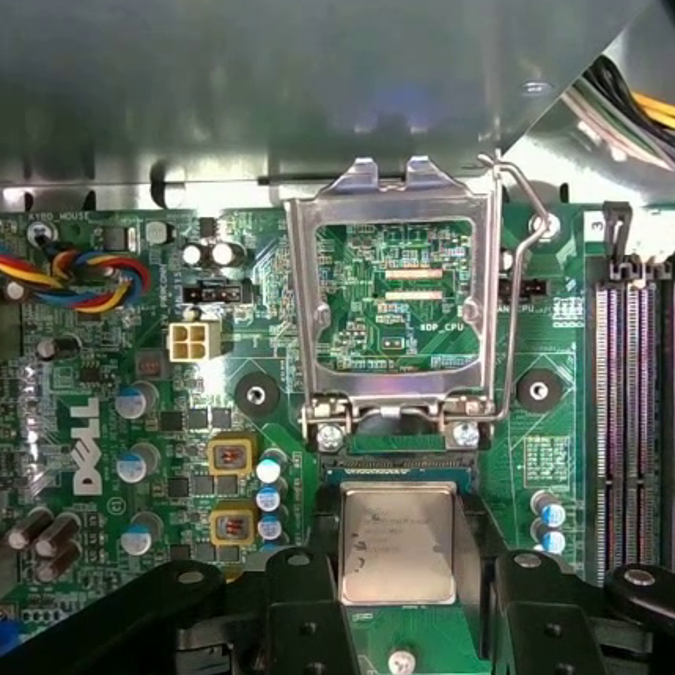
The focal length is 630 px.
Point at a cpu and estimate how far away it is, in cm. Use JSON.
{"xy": [397, 546], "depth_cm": 15.8}
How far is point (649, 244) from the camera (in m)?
0.150
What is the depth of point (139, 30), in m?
0.072
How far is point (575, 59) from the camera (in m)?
0.084
